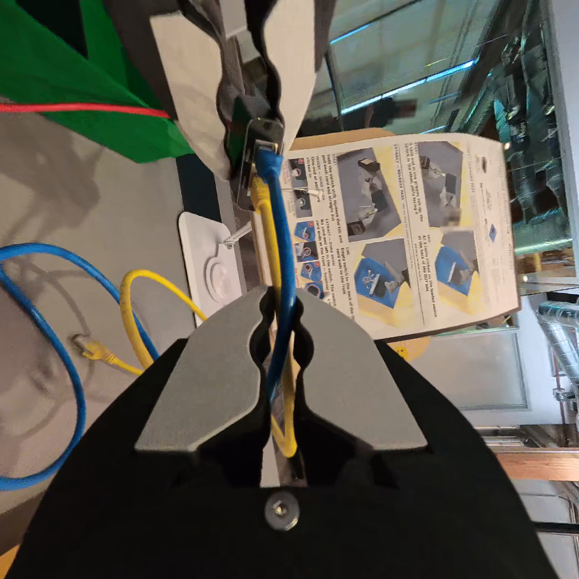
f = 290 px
Say which is more distant from the camera: the spot at <103, 449> or the spot at <462, 78>. spot at <462, 78>
How far away from the viewer does the spot at <21, 505> sit? Give it in inches. 8.3
How far away does the spot at <12, 198> sit from the point where this was shot? Give it in inches. 9.9
From where this photo was taken, how far away is the spot at <496, 0>? Give it in inches. 143.7
Order the spot at <426, 435> and the spot at <519, 113> by distance to the camera: which is closest? spot at <426, 435>
